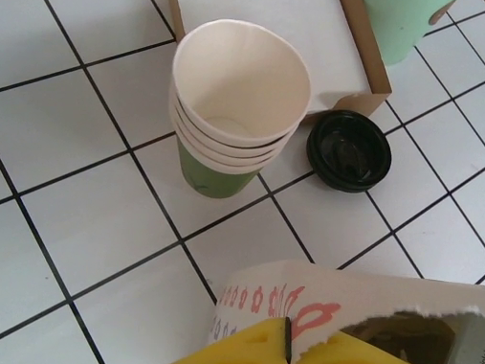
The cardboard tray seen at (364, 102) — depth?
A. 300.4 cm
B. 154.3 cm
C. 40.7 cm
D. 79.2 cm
C. 40.7 cm
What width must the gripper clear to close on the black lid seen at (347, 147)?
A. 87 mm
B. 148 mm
A. 87 mm
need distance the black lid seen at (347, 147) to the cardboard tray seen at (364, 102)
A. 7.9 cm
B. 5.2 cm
B. 5.2 cm
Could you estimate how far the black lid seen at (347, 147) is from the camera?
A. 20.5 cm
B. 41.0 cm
B. 41.0 cm
